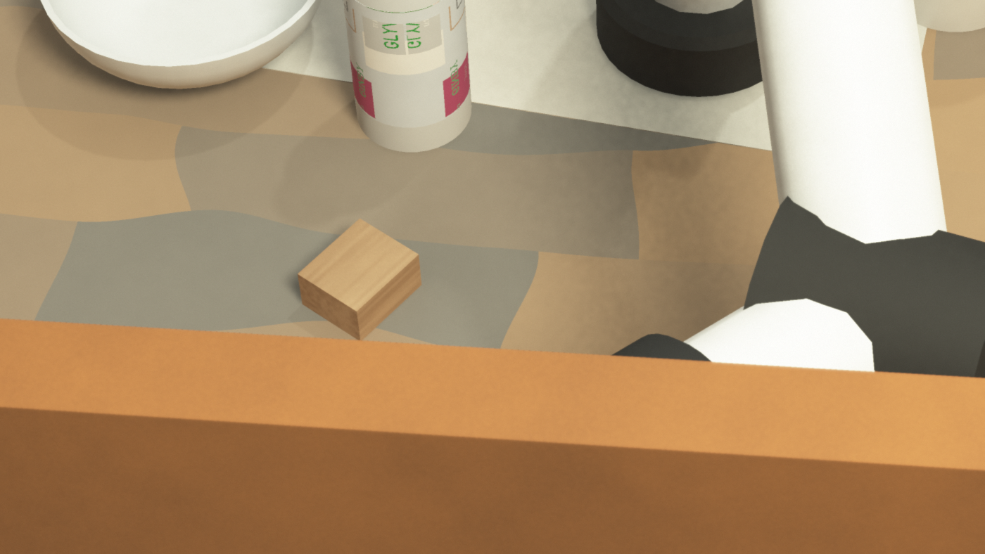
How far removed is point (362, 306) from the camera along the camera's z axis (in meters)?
0.96

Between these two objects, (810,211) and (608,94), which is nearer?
(810,211)

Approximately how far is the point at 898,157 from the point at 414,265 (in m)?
0.27

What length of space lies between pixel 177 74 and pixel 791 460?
0.63 meters

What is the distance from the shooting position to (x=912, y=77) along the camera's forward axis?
0.77 m

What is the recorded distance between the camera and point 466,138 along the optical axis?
40.84 inches

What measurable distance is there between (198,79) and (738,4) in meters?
0.23

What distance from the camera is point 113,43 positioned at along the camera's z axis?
1.07 metres

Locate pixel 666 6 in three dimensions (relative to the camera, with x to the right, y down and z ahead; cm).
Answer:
(7.3, -11.4, 103.3)

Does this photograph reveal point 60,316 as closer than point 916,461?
No

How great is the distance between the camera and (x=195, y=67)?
3.331 ft

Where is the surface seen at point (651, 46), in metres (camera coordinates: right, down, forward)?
(0.067, -0.096, 1.027)

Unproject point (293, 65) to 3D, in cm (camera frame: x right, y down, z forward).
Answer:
(-8.7, -9.2, 106.9)

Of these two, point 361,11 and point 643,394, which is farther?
point 361,11

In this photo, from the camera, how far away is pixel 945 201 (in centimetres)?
100.4

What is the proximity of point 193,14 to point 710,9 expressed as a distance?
23.1 centimetres

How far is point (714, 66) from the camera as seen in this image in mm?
1028

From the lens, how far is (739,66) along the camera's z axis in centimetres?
103.1

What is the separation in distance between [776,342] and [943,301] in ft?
0.17

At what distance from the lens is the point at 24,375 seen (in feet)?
1.45

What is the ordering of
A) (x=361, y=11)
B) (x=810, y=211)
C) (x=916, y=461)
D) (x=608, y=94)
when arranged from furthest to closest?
(x=608, y=94), (x=361, y=11), (x=810, y=211), (x=916, y=461)

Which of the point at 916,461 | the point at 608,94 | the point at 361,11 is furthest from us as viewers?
the point at 608,94

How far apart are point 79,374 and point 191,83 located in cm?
59.7
